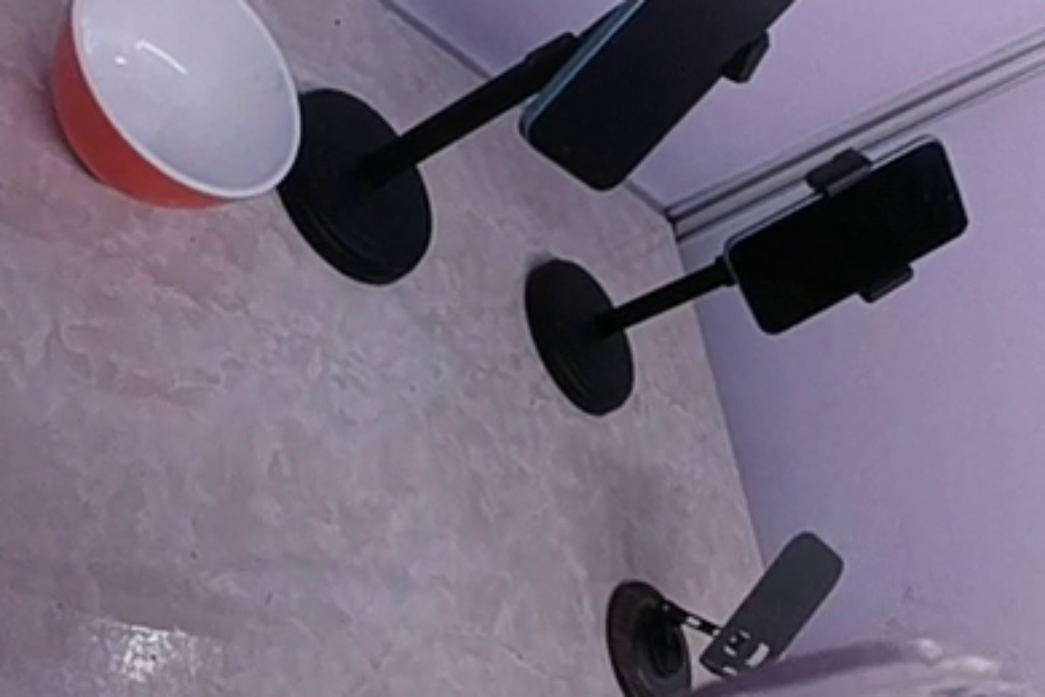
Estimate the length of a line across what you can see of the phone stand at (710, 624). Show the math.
Physical size ≈ 14.2 cm
Opposite edges: (608, 653), (833, 591)
Size in the image = √((833 − 608)² + (653 − 591)²) = 233 px
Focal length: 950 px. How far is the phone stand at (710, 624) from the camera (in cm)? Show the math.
Distance from the camera = focal length × physical size ÷ size in the image = 950 × 14.2 ÷ 233 = 57.9 cm
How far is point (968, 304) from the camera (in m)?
0.85
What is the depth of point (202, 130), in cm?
37.4
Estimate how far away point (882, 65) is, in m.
0.85
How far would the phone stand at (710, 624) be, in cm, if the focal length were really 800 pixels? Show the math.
Distance from the camera = focal length × physical size ÷ size in the image = 800 × 14.2 ÷ 233 = 48.8 cm
